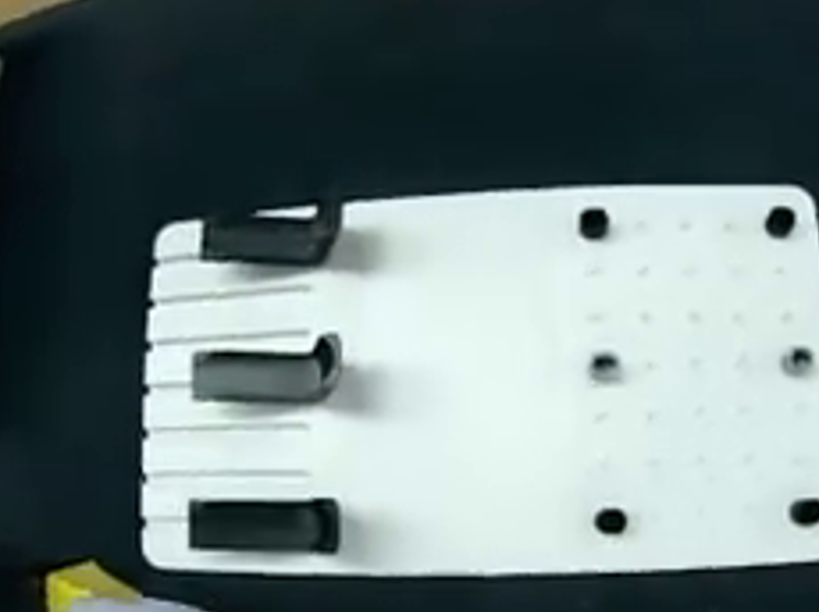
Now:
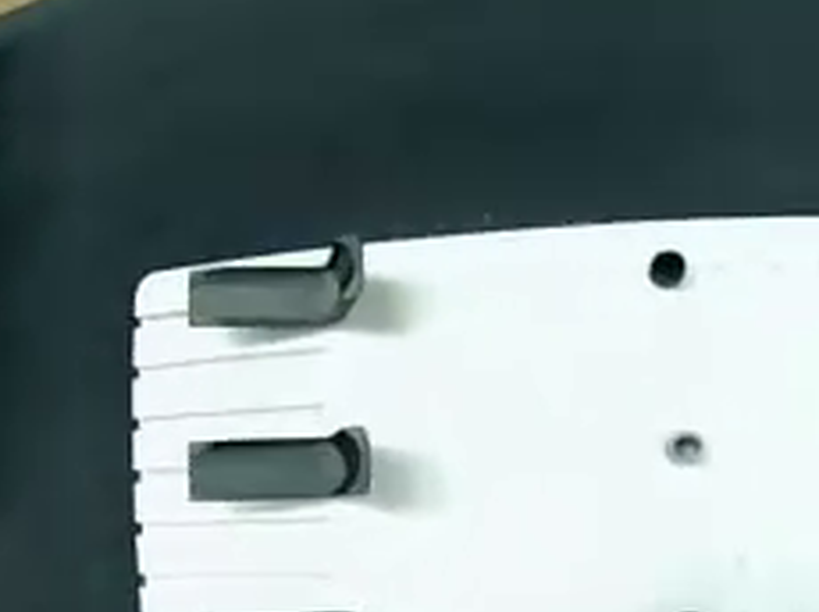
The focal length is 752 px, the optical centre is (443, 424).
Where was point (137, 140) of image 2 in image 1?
[161, 117]
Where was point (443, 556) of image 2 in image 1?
[400, 454]
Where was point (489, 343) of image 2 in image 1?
[445, 280]
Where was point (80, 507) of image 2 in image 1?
[91, 423]
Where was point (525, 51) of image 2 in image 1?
[487, 52]
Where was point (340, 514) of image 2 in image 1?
[316, 420]
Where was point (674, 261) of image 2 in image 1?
[599, 217]
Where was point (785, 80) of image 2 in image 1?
[706, 75]
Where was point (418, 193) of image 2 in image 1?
[397, 163]
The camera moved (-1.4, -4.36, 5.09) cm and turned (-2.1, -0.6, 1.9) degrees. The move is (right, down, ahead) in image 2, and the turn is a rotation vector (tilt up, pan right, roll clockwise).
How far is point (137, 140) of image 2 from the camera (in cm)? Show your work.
Same point in image 1: (161, 117)
Lens distortion: too large to triangulate
Depth ≈ 29.7 cm
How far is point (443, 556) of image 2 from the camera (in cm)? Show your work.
Same point in image 1: (400, 454)
Lens distortion: small
Without the rotation = (400, 454) rotated by (2.1, 0.6, -1.9) degrees = (408, 428)
Shift in y = 428 − 556 = -128 px
Pixels from centre = 428 − 424 = 4 px
Depth = (focal length × move down − pixels from centre × move ahead) ÷ shift = (752 × (-4.36) − 4 × 5.09) ÷ (-128) = (-3278.72 − 20.36) ÷ (-128) = -3299.08 ÷ (-128) = 25.8 cm
